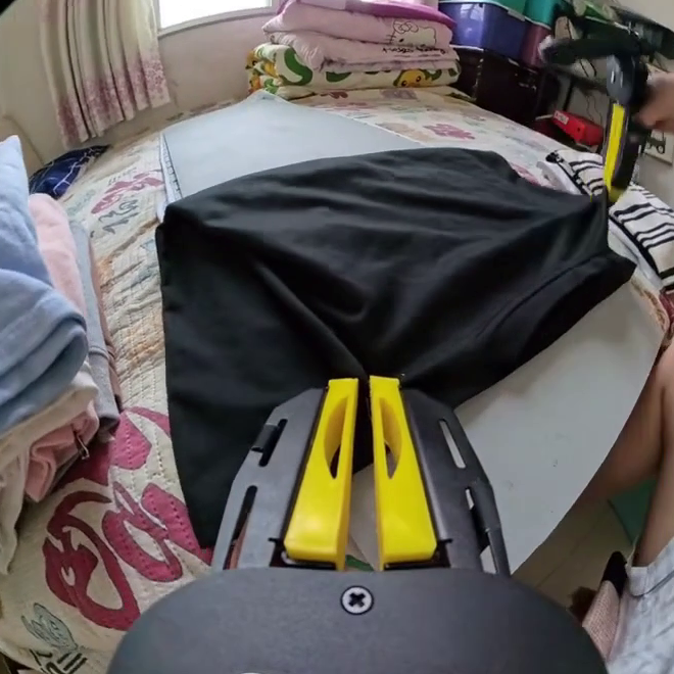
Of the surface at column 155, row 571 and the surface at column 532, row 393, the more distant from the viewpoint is the surface at column 532, row 393.
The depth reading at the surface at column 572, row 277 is 261 mm.
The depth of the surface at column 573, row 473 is 166 mm.
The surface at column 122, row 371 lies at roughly 277 mm from the camera.
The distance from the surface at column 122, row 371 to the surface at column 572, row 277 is 531 mm.
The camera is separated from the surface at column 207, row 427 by 205 mm.
